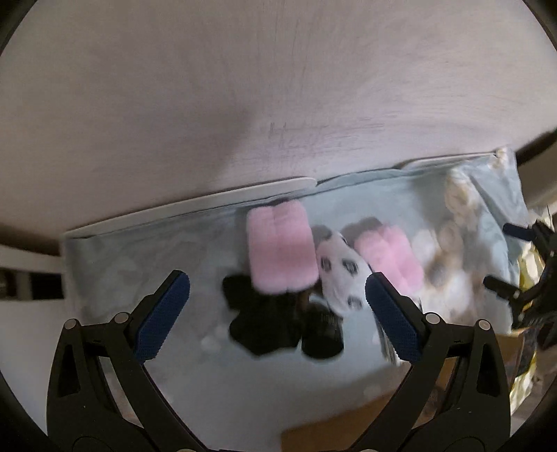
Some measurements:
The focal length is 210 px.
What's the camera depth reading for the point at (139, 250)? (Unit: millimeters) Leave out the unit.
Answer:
153
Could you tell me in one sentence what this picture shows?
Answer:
A black two-fingered gripper hovers over a pale grey-blue surface with a small pile of pink, black and white soft-looking items, and a large blurry pale shape fills the top of the view.
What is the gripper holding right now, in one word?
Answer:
Nothing
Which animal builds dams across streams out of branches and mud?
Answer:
The beaver
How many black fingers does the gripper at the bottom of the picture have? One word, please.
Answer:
Two
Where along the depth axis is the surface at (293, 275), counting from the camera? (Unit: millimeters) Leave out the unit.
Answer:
159
